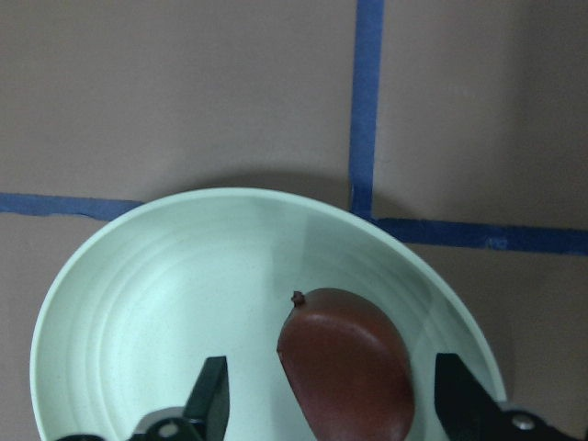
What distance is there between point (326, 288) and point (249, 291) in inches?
1.34

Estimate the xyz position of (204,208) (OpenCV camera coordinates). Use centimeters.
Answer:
(-3.5, -0.5, 16.2)

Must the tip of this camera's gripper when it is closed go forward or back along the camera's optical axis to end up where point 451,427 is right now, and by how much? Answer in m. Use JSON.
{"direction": "back", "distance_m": 0.024}

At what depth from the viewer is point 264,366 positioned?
0.189 meters

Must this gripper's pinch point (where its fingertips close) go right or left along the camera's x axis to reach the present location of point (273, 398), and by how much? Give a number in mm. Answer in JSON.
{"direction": "left", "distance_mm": 23}

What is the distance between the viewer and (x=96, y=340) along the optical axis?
193 mm

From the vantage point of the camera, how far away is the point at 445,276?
0.172 metres

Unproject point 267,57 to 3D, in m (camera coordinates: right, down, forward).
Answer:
(-0.011, -0.064, 0.166)

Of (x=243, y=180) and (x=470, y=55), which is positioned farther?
(x=243, y=180)

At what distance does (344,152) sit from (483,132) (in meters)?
0.052

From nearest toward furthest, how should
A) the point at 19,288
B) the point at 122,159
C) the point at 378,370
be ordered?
the point at 378,370 → the point at 122,159 → the point at 19,288

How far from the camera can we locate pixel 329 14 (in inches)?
6.27

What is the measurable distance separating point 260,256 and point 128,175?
0.229ft

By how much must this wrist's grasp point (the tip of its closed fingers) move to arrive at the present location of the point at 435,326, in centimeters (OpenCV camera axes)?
(4.0, -1.8, 0.1)

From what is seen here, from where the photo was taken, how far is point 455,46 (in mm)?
154

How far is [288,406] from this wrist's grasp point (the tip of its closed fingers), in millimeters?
43

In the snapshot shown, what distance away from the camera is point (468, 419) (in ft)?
0.401

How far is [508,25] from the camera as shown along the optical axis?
150mm

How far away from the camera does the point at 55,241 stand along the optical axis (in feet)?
0.661

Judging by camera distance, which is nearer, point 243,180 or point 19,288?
point 243,180

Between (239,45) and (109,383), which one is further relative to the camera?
(109,383)

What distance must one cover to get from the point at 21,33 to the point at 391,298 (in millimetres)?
192

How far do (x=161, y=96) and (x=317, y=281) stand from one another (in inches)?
3.97

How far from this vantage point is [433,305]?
0.514 ft

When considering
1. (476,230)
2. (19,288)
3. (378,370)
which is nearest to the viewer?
(378,370)

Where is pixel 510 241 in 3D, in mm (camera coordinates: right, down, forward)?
(83, 7, 165)

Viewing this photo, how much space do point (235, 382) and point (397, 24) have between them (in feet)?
0.535
